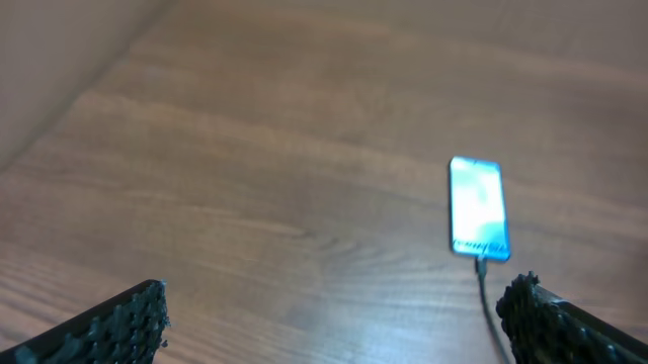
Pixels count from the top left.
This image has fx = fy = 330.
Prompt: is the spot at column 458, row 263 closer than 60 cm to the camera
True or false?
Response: True.

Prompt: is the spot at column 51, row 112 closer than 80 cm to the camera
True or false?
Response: True.

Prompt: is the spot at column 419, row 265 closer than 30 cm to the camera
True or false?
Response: False.

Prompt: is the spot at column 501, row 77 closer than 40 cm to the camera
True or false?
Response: False.

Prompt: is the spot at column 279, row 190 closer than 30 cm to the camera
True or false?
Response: False.

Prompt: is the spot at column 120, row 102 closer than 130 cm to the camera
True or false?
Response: True.

